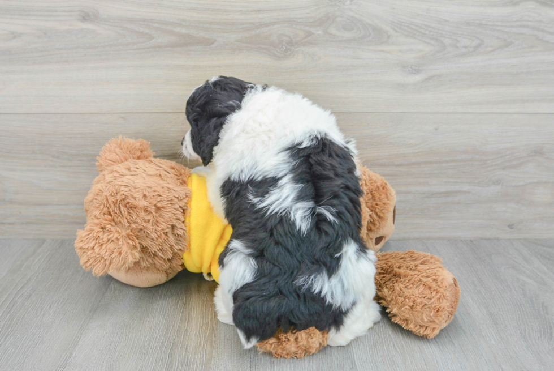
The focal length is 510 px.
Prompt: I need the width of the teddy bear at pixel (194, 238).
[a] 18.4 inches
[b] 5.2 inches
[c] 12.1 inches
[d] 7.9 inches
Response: [d] 7.9 inches

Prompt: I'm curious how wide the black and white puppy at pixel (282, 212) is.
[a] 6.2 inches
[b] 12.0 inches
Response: [a] 6.2 inches

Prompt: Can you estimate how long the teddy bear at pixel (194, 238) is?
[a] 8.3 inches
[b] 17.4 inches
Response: [b] 17.4 inches

